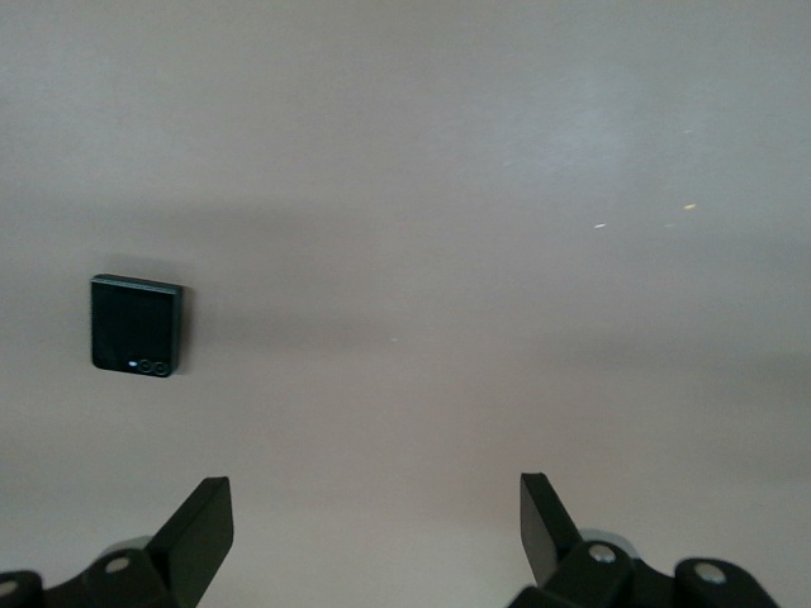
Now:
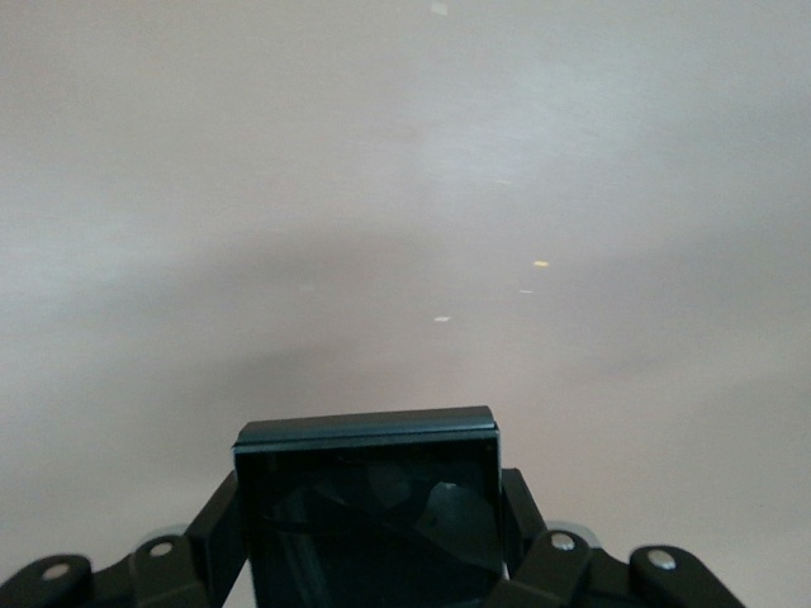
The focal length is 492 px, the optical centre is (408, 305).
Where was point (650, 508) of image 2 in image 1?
[690, 433]
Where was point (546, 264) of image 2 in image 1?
[695, 206]
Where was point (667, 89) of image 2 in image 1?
out of view
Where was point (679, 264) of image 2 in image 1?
[789, 241]
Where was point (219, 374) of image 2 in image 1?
[405, 211]
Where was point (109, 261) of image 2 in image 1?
[354, 83]
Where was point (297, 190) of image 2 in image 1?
[530, 78]
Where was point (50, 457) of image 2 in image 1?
[232, 238]
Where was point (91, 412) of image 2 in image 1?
[284, 209]
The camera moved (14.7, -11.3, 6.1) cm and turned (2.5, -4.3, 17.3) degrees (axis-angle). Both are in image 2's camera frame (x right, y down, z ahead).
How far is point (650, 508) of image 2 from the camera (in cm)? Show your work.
Match in image 1: (690, 433)
Lens distortion: small
With the camera's turn undone = (690, 433) rotated by (-2.5, 4.3, -17.3) degrees = (774, 362)
Disparity in y = 362 − 508 = -146 px
Pixels from centre = 362 − 305 = 57 px
Depth = (focal length × move down − pixels from centre × move ahead) ÷ disparity = (492 × (-11.3) − 57 × 6.1) ÷ (-146) = (-5559.6 − 347.7) ÷ (-146) = -5907.3 ÷ (-146) = 40.5 cm
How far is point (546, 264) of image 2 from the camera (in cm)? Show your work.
Match in image 1: (695, 206)
Lens distortion: small
With the camera's turn undone = (695, 206) rotated by (-2.5, 4.3, -17.3) degrees = (701, 135)
Disparity in x = 701 − 546 = 155 px
Pixels from centre = 701 − 408 = 293 px
Depth = (focal length × move right − pixels from centre × move ahead) ÷ disparity = (492 × 14.7 − 293 × 6.1) ÷ 155 = (7232.4 − 1787.3) ÷ 155 = 5445.1 ÷ 155 = 35.1 cm
